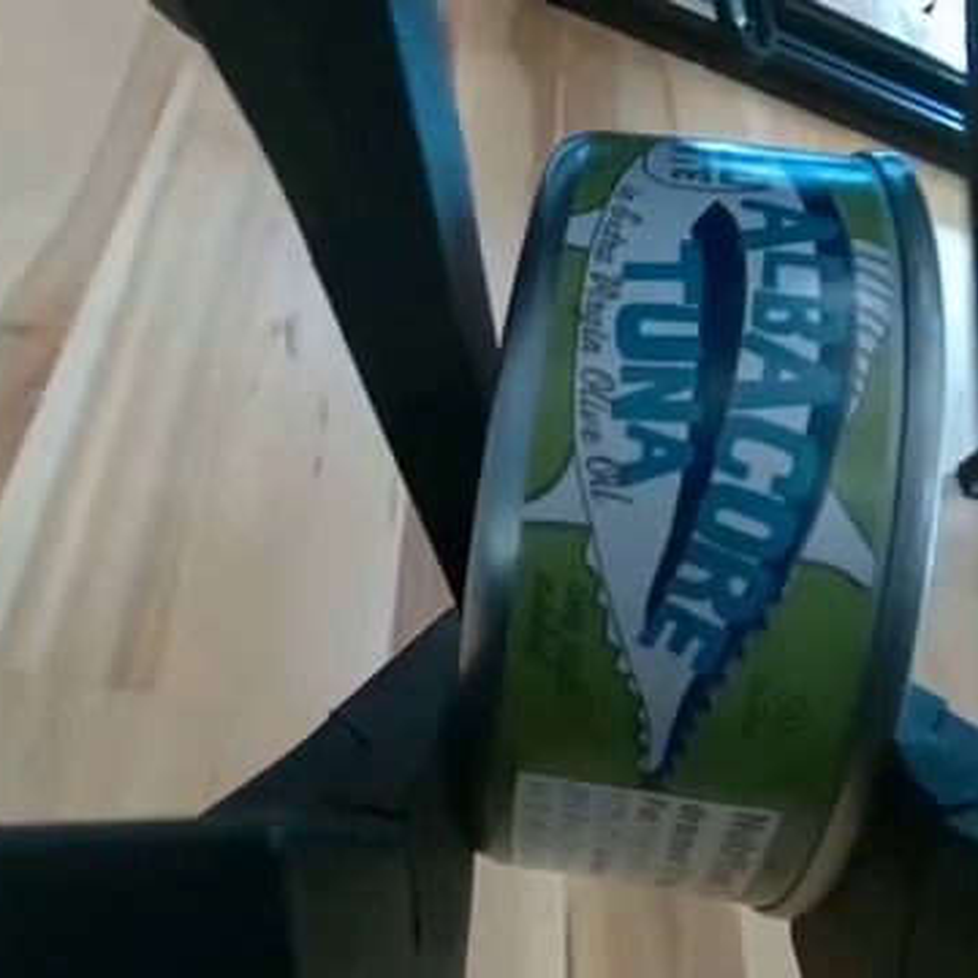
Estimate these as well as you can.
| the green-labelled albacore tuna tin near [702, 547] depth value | 7 cm. |
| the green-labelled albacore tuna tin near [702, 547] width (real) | 3 cm. |
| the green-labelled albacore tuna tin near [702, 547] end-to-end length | 6 cm. |
